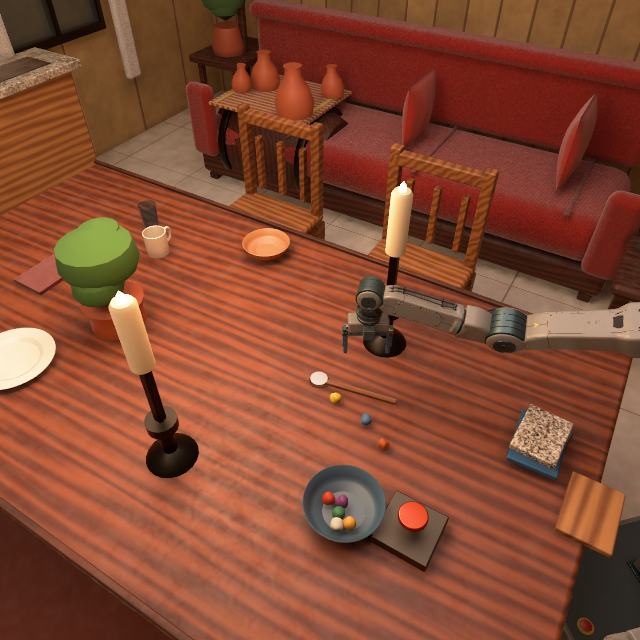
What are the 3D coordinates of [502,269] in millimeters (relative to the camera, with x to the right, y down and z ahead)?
(1082, -299, 3282)

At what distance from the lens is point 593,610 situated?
1.68 metres

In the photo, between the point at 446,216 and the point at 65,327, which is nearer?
the point at 65,327

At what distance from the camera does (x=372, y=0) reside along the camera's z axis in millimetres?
4007

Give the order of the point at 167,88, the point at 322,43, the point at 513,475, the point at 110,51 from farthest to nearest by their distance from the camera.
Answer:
1. the point at 167,88
2. the point at 110,51
3. the point at 322,43
4. the point at 513,475

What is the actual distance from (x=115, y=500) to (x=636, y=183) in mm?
3892

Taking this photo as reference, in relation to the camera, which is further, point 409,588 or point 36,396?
point 36,396

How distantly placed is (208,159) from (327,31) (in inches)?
45.83

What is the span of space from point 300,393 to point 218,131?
260.5 centimetres

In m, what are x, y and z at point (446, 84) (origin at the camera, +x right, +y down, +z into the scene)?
(0.778, -1.449, 3.405)

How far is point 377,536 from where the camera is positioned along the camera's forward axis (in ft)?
4.22

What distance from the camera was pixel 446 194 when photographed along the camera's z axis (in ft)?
10.12

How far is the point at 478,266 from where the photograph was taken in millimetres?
3302

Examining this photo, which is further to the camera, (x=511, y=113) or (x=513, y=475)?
(x=511, y=113)

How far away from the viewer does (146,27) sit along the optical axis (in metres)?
4.24

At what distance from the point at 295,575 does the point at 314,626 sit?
0.375ft

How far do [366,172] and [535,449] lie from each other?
7.278 feet

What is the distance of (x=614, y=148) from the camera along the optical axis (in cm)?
312.9

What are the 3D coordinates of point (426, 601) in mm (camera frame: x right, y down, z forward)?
(233, 616, 1211)

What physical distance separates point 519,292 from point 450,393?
1.72 m

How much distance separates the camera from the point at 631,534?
72.69 inches

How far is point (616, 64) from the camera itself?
2889 millimetres

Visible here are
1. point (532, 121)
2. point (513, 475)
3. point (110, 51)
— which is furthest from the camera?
point (110, 51)
